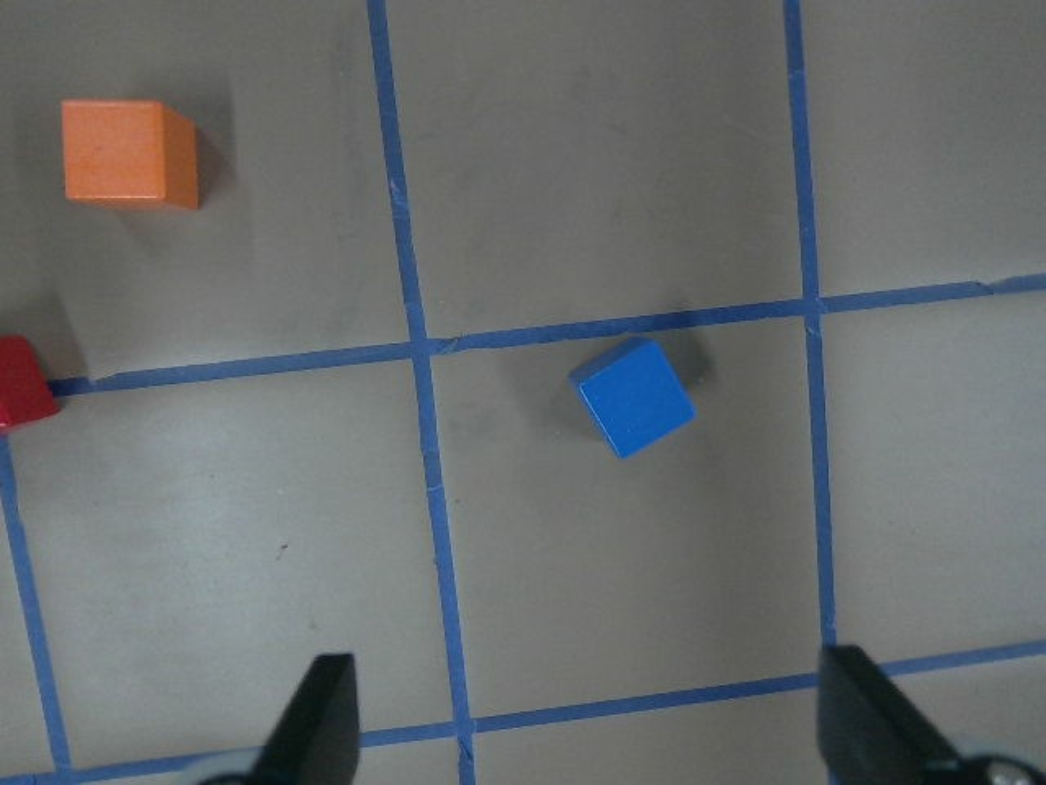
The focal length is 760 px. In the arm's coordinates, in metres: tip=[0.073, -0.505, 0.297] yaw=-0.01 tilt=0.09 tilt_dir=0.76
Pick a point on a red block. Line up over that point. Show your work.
Red block: pixel (26, 401)
Where the gripper would land: (516, 465)
Offset right in the image ≈ -0.264 m
Offset up in the image ≈ 0.047 m
Image right, in the arm's axes = (cos(yaw), sin(yaw)) = (cos(-0.01), sin(-0.01)) = (1.000, -0.010)
Image up, in the arm's axes = (-sin(yaw), cos(yaw)) = (0.010, 1.000)
Move = offset right × image right + offset up × image up = -0.264 × (1.000, -0.010) + 0.047 × (0.010, 1.000) = (-0.264, 0.050) m
Target = tip + move = (0.073, -0.505) + (-0.264, 0.050) = (-0.191, -0.455) m
Length of the move = √((-0.264)² + 0.050²) = 0.269 m
Lined up before the move (within 0.02 m)? 0.269 ≥ 0.02, so no
